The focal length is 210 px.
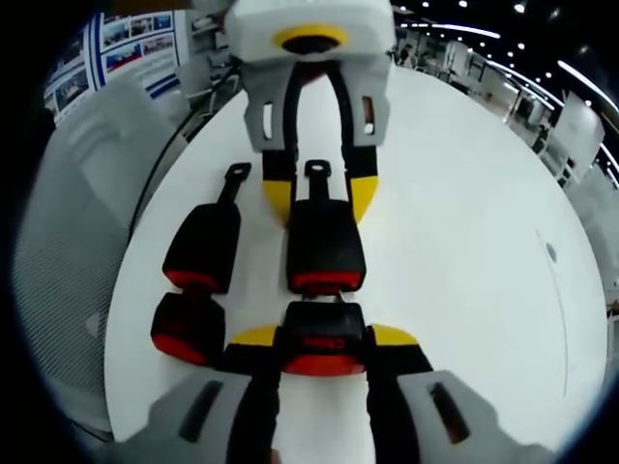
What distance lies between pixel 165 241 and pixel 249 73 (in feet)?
0.56

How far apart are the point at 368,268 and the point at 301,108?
13.11 inches

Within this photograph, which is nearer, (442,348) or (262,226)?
(442,348)

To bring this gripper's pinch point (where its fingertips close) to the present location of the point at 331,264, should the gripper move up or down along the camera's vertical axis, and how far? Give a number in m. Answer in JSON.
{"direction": "up", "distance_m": 0.045}

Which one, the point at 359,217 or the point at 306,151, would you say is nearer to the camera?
the point at 359,217

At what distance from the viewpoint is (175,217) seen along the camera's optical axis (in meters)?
0.19

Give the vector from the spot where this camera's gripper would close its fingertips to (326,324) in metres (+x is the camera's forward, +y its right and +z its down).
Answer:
(-0.015, 0.003, -0.012)

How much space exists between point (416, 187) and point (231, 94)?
2.21 metres

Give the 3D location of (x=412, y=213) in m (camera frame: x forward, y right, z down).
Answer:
(0.195, 0.101, -0.025)

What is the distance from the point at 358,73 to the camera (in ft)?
0.30

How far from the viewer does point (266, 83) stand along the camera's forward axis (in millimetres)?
97

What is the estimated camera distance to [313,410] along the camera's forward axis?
0.10 meters

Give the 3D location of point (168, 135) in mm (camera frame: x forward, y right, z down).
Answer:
(234, -232, -161)

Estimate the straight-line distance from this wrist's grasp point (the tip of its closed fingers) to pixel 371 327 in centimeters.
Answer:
3.7

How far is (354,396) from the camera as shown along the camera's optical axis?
10.5 centimetres

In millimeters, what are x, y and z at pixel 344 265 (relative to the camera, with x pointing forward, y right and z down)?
(126, 19, 18)

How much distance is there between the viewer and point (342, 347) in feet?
0.33

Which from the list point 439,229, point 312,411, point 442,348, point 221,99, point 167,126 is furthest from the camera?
point 221,99

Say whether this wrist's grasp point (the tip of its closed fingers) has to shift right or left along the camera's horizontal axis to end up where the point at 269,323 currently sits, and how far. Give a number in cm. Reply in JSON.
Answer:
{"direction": "left", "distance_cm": 3.6}

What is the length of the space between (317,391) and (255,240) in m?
0.13

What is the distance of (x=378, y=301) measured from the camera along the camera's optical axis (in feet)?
0.47

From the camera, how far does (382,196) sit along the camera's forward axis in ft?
0.68

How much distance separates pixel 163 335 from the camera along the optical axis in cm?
9.3

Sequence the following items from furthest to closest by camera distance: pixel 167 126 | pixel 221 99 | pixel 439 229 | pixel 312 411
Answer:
1. pixel 221 99
2. pixel 167 126
3. pixel 439 229
4. pixel 312 411

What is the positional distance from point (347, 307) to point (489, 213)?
9.78 inches

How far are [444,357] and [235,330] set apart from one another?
0.16 metres

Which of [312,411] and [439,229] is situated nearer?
[312,411]
